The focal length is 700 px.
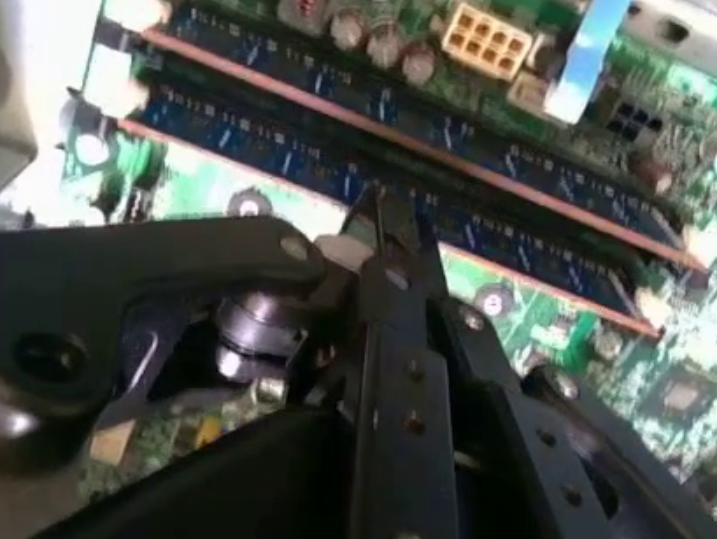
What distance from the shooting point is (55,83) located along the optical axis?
0.180m

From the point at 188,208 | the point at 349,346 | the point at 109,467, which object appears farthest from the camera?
the point at 109,467

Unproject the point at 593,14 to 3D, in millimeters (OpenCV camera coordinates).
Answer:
(50, -54, 146)

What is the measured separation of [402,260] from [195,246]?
0.043 metres

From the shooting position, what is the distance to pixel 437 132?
0.154m

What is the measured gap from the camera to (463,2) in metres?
0.153

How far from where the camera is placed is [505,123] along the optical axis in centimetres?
17.3

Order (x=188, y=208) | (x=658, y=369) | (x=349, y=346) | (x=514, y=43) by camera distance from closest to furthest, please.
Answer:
(x=349, y=346) < (x=514, y=43) < (x=188, y=208) < (x=658, y=369)

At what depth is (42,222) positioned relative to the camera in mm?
198

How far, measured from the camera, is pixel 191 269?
0.093 meters

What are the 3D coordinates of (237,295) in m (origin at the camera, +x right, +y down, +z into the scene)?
(-0.018, 0.004, 0.102)

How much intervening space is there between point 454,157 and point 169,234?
0.073 meters

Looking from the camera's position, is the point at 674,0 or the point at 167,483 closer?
the point at 167,483

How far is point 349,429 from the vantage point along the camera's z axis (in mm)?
80

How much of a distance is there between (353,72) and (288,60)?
1.6cm

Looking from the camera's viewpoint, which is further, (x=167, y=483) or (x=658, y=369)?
(x=658, y=369)

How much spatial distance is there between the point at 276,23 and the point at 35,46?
0.212ft

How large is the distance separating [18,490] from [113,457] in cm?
16.9

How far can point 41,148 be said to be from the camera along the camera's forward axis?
0.621 ft

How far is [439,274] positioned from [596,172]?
0.074m

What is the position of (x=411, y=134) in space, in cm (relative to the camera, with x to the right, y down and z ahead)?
(1.1, -2.9, 14.8)

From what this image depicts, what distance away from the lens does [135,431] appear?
230mm

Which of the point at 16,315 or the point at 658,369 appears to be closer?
the point at 16,315
